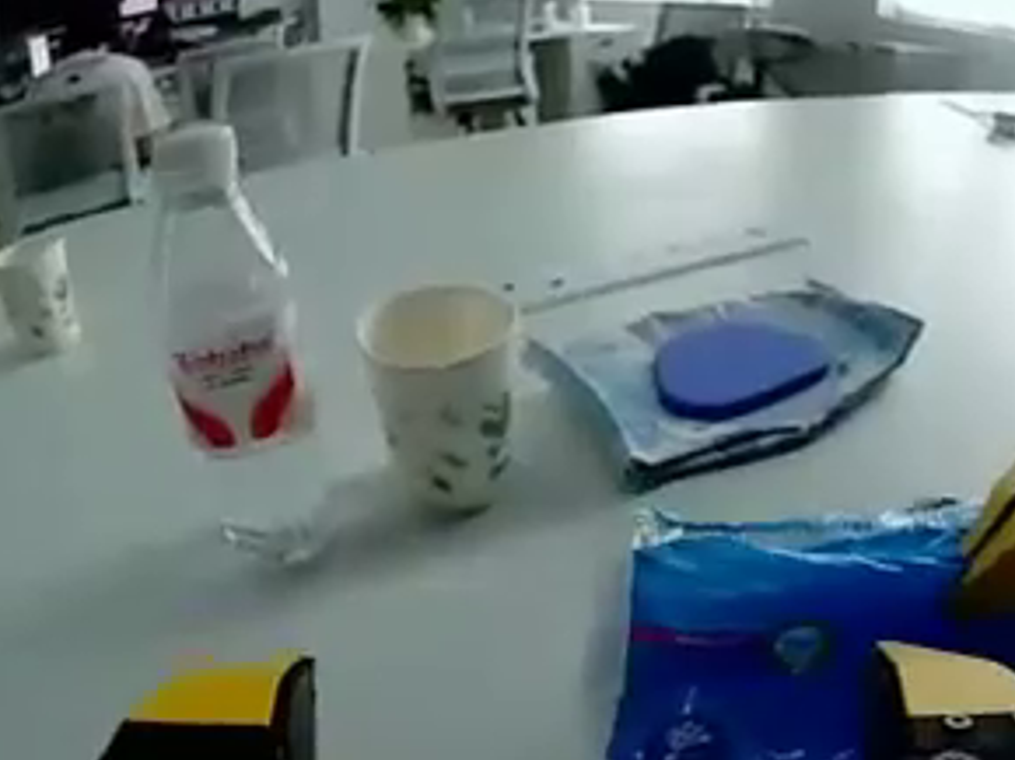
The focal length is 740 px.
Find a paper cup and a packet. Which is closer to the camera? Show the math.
Paper cup: pixel (439, 387), depth ≈ 27.8 cm
Packet: pixel (810, 656), depth ≈ 16.8 cm
Comparison: 16.8 < 27.8
Closer: packet
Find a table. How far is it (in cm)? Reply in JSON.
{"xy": [75, 537], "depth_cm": 29.6}
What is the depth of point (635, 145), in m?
0.952
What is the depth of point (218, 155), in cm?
22.9
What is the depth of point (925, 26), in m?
2.350
